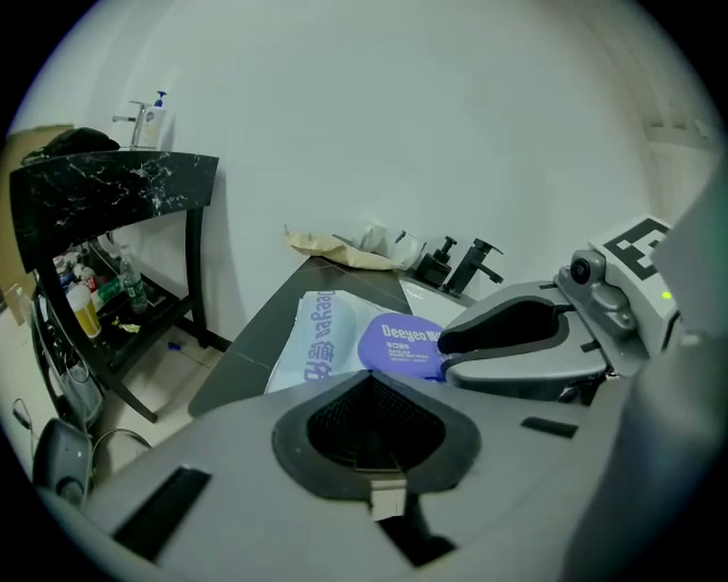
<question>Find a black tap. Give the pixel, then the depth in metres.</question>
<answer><471, 264>, 0.449 metres</answer>
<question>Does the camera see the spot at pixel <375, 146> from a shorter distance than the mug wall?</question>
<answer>This photo doesn't show any mug wall.</answer>
